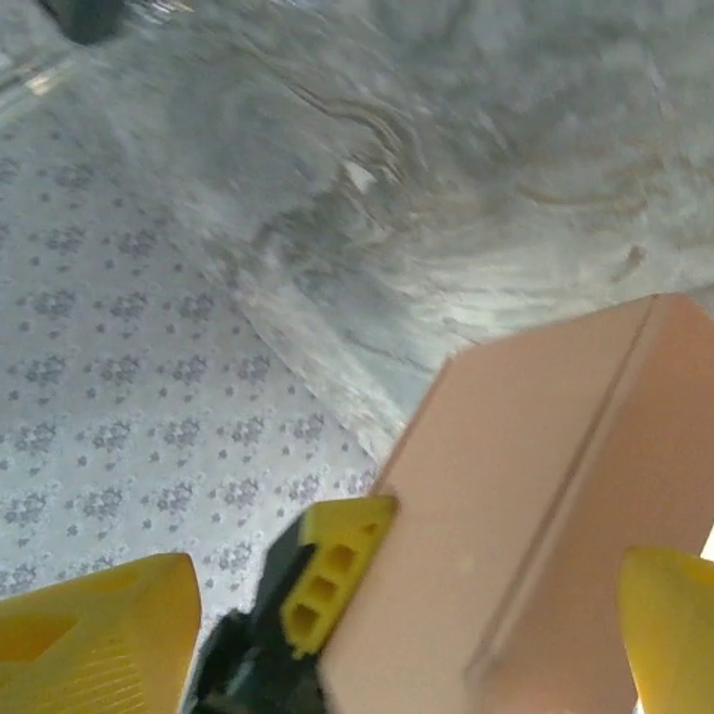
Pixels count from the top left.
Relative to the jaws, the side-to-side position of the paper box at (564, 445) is 4 centimetres to the right.
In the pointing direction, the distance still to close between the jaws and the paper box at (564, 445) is 5 centimetres.
